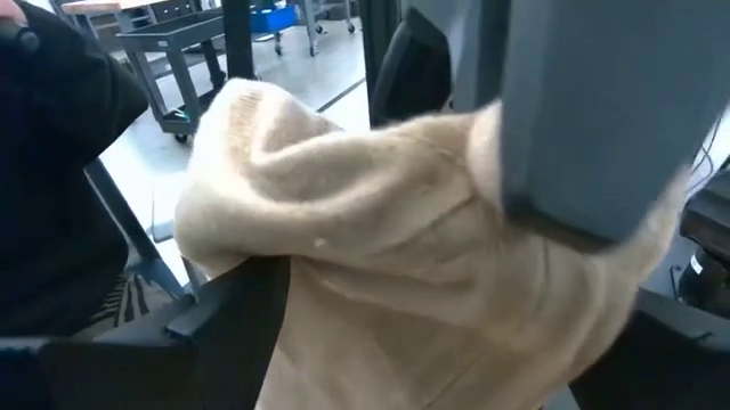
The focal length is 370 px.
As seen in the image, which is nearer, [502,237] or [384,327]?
[502,237]

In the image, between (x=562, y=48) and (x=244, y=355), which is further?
(x=244, y=355)

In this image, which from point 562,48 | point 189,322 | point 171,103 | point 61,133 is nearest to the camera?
point 562,48

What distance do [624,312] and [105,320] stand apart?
0.761 m

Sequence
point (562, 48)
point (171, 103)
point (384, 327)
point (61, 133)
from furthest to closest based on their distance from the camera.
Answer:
point (171, 103), point (61, 133), point (384, 327), point (562, 48)

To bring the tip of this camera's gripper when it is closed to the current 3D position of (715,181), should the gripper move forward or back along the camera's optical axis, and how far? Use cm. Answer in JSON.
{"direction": "forward", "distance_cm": 22.1}

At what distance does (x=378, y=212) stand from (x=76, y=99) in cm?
71.0

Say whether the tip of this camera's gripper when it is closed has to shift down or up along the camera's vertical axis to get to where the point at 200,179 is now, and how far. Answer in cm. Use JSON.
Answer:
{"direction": "up", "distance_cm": 2.5}

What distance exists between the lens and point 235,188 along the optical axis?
0.286 feet

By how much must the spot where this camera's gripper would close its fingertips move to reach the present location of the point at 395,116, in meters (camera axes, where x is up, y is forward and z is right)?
(0.055, 0.044, 0.002)

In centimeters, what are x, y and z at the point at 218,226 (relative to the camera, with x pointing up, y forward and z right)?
(-0.5, 8.8, -3.5)

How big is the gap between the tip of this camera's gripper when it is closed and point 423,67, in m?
0.080

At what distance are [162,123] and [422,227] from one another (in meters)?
3.738

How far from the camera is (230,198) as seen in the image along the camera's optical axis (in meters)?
0.086

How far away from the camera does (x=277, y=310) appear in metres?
0.098

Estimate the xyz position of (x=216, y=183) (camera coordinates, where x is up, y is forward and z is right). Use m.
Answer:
(0.005, 0.088, -0.035)

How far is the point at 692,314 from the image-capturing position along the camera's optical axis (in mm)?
64

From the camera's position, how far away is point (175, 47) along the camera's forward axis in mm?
2793

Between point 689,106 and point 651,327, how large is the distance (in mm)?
41

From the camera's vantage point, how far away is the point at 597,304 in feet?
0.237

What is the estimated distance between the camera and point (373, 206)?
7.8 centimetres

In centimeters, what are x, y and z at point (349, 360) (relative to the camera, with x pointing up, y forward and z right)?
(-4.3, 10.3, -0.4)

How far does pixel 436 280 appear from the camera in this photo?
8.1cm

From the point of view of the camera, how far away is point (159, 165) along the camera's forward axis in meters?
2.888

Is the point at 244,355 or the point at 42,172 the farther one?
the point at 42,172

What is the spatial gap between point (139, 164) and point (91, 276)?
2623 millimetres
